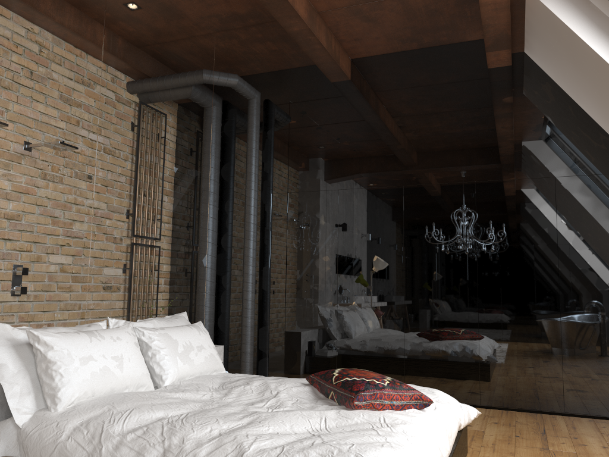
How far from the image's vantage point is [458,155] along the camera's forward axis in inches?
194

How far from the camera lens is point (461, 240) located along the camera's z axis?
15.8ft

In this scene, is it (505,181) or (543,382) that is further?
(505,181)

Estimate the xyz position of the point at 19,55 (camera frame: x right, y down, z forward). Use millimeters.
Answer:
(-1631, -992, 3017)

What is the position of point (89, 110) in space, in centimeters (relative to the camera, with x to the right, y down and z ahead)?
(-143, -78, 351)

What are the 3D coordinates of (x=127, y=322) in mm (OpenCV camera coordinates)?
(-1146, 611, 3417)

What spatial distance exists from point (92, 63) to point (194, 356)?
2070 millimetres

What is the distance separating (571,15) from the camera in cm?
367

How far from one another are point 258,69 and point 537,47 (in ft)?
9.16

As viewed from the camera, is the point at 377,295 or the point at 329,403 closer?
the point at 329,403

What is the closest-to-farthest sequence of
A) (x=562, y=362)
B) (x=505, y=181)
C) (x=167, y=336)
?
(x=167, y=336) → (x=562, y=362) → (x=505, y=181)

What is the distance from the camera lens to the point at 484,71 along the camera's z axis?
4924 millimetres

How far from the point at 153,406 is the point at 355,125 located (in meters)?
3.61

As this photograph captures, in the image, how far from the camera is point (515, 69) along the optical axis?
4822 millimetres

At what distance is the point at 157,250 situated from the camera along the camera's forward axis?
4124mm

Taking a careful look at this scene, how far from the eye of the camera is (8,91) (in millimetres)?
2942

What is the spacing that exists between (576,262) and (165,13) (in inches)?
157

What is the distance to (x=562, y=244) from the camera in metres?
4.51

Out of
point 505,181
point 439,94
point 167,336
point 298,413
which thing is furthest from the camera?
point 439,94

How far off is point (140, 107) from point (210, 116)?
101 centimetres

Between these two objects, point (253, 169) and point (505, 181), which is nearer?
point (505, 181)

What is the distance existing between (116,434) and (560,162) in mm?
4099

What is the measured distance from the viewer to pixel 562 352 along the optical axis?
4417mm
